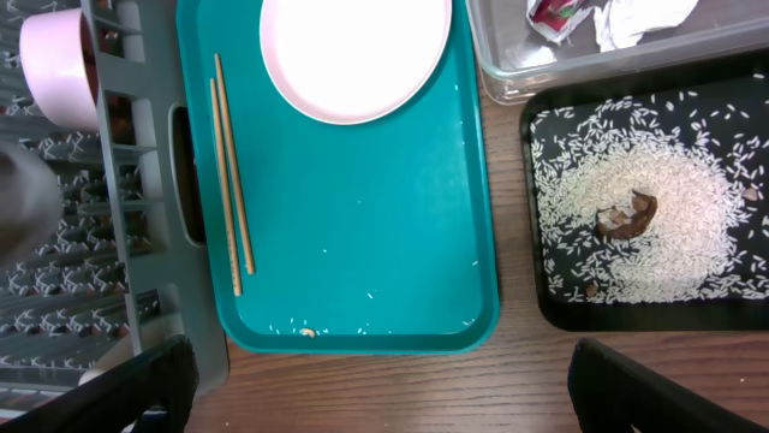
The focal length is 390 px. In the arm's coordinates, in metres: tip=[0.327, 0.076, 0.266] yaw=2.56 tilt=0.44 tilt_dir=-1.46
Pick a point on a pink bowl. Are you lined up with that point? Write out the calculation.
Pink bowl: at (54, 41)
Going straight down, the gripper lands at: (468, 227)
Error right in the image ≈ -0.341 m
Error up in the image ≈ 0.158 m
Image right, in the arm's axes = (cos(yaw), sin(yaw)) = (cos(2.56), sin(2.56)) = (-0.836, 0.549)
Image up, in the arm's axes = (-sin(yaw), cos(yaw)) = (-0.549, -0.836)
Move = error right × image right + error up × image up = -0.341 × (-0.836, 0.549) + 0.158 × (-0.549, -0.836) = (0.198, -0.319) m
New position = tip + move = (0.327, 0.076) + (0.198, -0.319) = (0.525, -0.243) m
Length of the move = √(0.198² + (-0.319)²) = 0.375 m
Lined up (within 0.02 m)? 0.375 ≥ 0.02, so no
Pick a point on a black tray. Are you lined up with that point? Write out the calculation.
Black tray: at (733, 313)
Going straight down, the gripper lands at: (468, 227)
Error right in the image ≈ 0.199 m
Error up in the image ≈ -0.057 m
Image right, in the arm's axes = (cos(yaw), sin(yaw)) = (cos(2.56), sin(2.56)) = (-0.836, 0.549)
Image up, in the arm's axes = (-sin(yaw), cos(yaw)) = (-0.549, -0.836)
Move = error right × image right + error up × image up = 0.199 × (-0.836, 0.549) + (-0.057) × (-0.549, -0.836) = (-0.135, 0.157) m
New position = tip + move = (0.327, 0.076) + (-0.135, 0.157) = (0.192, 0.233) m
Length of the move = √((-0.135)² + 0.157²) = 0.207 m
Lined up (within 0.02 m)? 0.207 ≥ 0.02, so no
